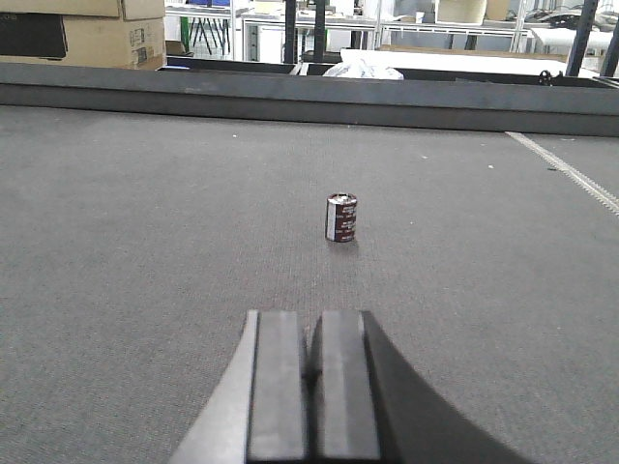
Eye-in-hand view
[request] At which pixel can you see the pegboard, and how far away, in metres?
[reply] Can't see any pegboard.
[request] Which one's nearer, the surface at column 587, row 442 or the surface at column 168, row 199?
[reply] surface at column 587, row 442
